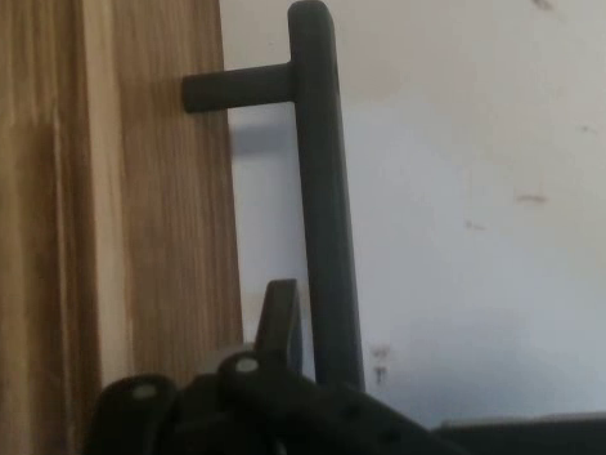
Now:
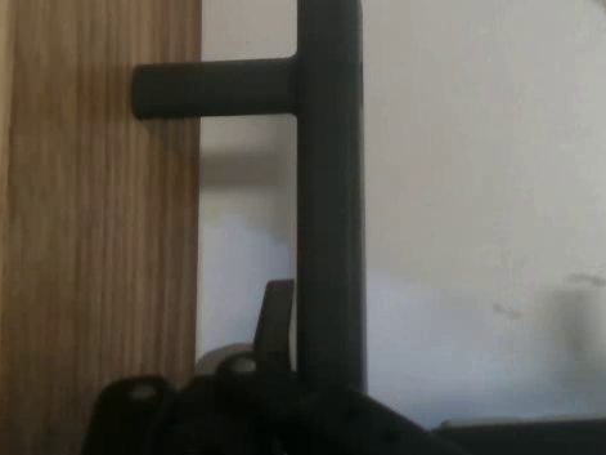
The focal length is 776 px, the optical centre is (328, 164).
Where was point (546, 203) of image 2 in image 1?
[495, 152]
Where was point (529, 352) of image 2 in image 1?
[488, 262]
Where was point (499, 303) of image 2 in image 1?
[465, 228]
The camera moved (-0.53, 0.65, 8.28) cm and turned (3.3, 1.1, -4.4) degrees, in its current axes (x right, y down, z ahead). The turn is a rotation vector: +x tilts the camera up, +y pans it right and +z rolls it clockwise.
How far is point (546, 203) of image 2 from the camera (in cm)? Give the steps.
Match in image 1: (495, 152)
Lens distortion: small
With the camera's turn undone = (495, 152) rotated by (-3.3, -1.1, 4.4) degrees = (478, 209)
Parallax in x = 478 - 546 = -68 px
Pixels from centre = 478 - 328 = 150 px
Depth = (focal length * move right - pixels from centre * move ahead) / parallax = (776 * (-0.53) - 150 * 8.28) / (-68) = (-411.28 - 1242) / (-68) = -1653.28 / (-68) = 24.3 cm
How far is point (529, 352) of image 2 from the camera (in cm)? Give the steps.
Match in image 1: (488, 262)
Lens distortion: small
With the camera's turn undone = (488, 262) rotated by (-3.3, -1.1, 4.4) degrees = (464, 319)
Parallax in x = 464 - 529 = -65 px
Pixels from centre = 464 - 328 = 136 px
Depth = (focal length * move right - pixels from centre * move ahead) / parallax = (776 * (-0.53) - 136 * 8.28) / (-65) = (-411.28 - 1126.08) / (-65) = -1537.36 / (-65) = 23.7 cm
